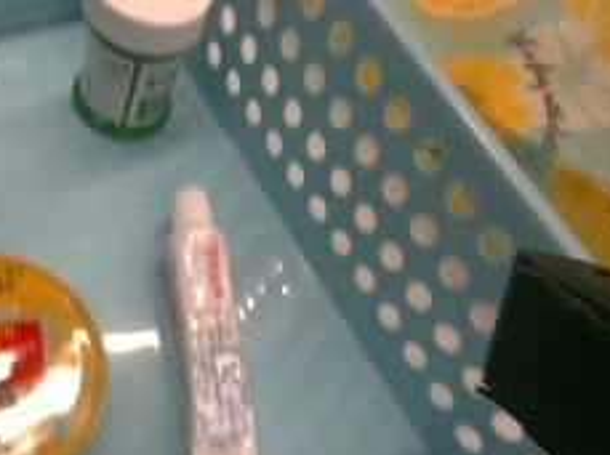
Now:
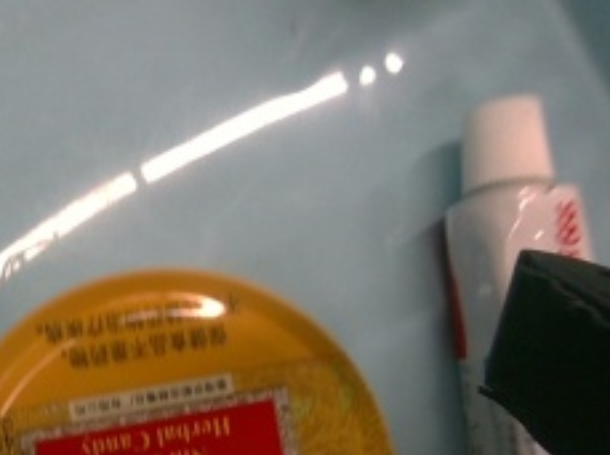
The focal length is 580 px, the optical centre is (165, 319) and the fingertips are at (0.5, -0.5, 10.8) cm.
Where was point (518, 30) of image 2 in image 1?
[215, 164]
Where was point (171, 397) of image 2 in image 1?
out of view
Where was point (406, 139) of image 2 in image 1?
[151, 213]
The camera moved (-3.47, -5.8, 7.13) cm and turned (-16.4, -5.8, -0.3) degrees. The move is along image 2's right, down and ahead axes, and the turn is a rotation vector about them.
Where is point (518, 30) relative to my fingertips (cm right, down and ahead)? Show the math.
Same point in image 1: (215, 164)
Lens distortion: small
Corrected for the turn = (215, 164) rotated by (16.4, 5.8, 0.3) degrees = (287, -38)
Parallax in x = 287 - 518 = -231 px
Pixels from centre = 287 - 165 = 122 px
Depth = (focal length × move right - pixels from centre × move ahead) / parallax = (580 × (-3.47) - 122 × 7.13) / (-231) = (-2012.6 - 869.86) / (-231) = -2882.46 / (-231) = 12.5 cm
Right of the camera = (x - centre x) × depth / focal length = (518 - 165) × 12.5 / 580 = 7.6 cm
Down from the camera = (y - centre y) × depth / focal length = (30 - 319) × 12.5 / 580 = -6.2 cm
From the fingertips = (right, down, depth) - fingertips = (7.6, -6.2, 12.5) - (0.5, -0.5, 10.8) = (7.1, -5.7, 1.7) cm
Between the fingers? no
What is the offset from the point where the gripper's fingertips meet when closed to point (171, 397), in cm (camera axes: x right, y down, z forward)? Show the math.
Same point in image 1: out of view, so can't triangulate
Estimated depth ≈ 8.4 cm
Right of the camera = (x - centre x) × depth / focal length = (171 - 165) × 8.4 / 580 = 0.1 cm
Down from the camera = (y - centre y) × depth / focal length = (397 - 319) × 8.4 / 580 = 1.1 cm
From the fingertips = (right, down, depth) - fingertips = (0.1, 1.1, 8.4) - (0.5, -0.5, 10.8) = (-0.4, 1.6, -2.4) cm
Between the fingers? maybe
